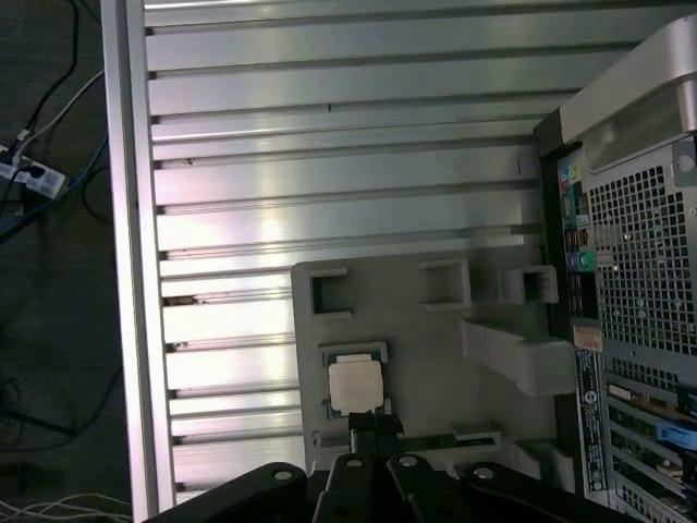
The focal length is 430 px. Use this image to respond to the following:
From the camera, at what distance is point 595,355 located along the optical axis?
1.096ft

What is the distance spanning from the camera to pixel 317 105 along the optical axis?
37.6cm

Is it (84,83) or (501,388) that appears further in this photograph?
(84,83)

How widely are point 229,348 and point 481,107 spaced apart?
305 millimetres

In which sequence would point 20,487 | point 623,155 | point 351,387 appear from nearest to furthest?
point 623,155
point 351,387
point 20,487

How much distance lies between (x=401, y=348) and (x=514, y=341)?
12.1 cm

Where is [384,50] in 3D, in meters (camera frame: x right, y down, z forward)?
(0.032, -0.191, 0.378)

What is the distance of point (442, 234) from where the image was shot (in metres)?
0.377

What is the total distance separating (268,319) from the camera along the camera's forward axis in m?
0.370

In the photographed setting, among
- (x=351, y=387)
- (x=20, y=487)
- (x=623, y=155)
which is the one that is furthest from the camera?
(x=20, y=487)

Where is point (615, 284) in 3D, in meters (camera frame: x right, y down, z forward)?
(0.188, 0.013, 0.299)

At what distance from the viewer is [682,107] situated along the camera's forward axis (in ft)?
0.734

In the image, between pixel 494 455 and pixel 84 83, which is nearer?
pixel 494 455

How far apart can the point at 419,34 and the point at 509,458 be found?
14.77 inches

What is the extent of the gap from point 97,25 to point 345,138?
1.216m

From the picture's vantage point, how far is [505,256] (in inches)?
14.61

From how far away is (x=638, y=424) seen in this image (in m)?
0.295

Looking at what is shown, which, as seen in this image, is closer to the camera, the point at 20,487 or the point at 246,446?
the point at 246,446

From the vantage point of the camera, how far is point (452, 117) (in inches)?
14.91

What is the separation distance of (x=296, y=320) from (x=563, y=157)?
0.258 metres

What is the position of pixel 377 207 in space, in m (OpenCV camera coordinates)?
(0.025, -0.051, 0.374)

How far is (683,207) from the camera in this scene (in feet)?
0.780

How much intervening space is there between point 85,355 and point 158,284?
98.4cm
